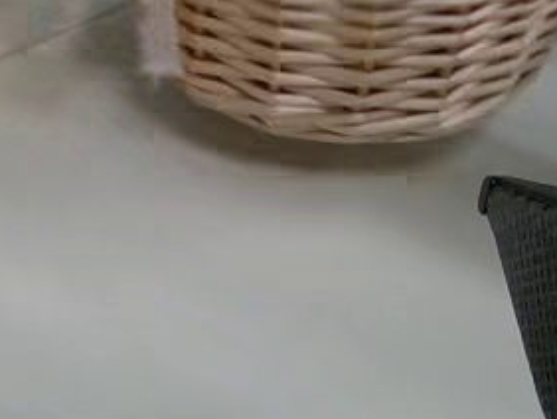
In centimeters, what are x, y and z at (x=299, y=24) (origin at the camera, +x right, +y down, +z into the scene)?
(0.7, -6.5, 27.5)

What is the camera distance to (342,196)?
32.7 cm

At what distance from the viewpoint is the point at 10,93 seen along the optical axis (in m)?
0.360

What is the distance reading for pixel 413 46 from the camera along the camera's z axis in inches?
11.07

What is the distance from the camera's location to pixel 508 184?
10.4 centimetres

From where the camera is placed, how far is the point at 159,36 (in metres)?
0.298

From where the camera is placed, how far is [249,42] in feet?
0.932

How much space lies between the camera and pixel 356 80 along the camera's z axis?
0.286 m

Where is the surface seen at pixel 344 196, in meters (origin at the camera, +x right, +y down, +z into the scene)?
(0.026, -0.006, 0.328)

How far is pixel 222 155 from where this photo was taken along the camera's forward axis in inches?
13.26

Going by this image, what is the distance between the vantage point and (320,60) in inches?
11.11

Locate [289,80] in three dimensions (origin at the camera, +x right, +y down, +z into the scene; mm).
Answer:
(3, -48, 287)
